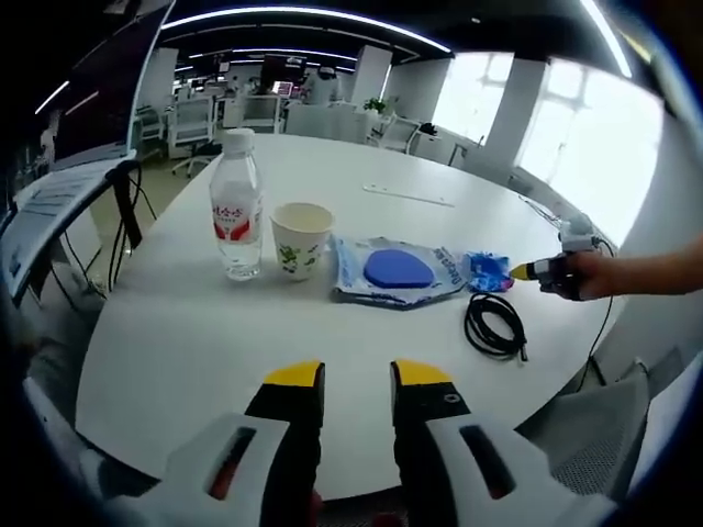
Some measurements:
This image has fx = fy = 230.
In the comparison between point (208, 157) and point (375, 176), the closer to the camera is point (375, 176).
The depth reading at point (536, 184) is 216 cm.
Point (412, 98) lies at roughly 463 cm from the camera.
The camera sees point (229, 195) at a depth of 19 cm.
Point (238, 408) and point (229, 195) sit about 20 cm from each other.
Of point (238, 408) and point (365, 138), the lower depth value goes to point (238, 408).
